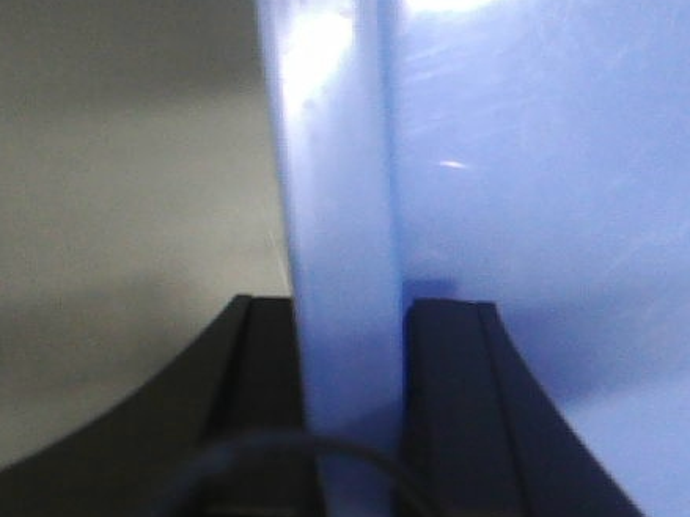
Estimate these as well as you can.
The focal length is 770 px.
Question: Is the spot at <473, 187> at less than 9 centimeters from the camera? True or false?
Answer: false

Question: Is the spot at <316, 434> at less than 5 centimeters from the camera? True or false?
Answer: false

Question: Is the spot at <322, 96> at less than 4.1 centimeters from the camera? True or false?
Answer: false

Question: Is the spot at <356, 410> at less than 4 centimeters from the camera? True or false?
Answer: false

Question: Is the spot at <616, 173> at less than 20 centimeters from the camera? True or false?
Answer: true

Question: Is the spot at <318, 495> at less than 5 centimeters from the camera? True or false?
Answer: false

